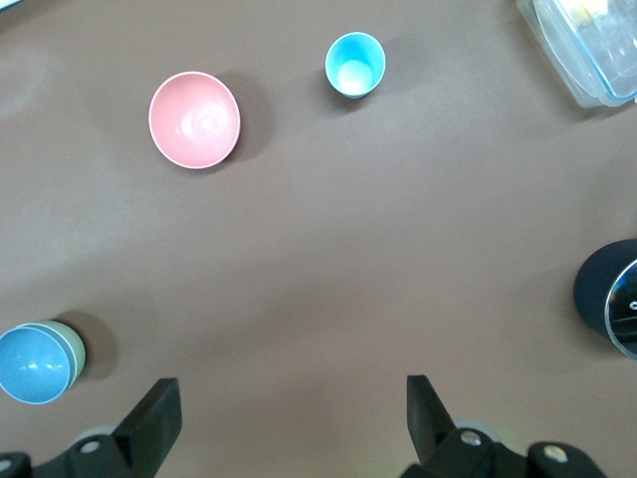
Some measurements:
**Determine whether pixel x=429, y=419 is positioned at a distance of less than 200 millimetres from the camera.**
yes

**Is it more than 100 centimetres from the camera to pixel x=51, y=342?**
no

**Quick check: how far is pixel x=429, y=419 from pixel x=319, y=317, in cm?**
53.2 centimetres

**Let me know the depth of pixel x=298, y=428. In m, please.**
0.683 metres

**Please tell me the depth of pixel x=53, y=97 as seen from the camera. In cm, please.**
62.1 centimetres

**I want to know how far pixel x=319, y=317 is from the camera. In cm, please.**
64.3 centimetres

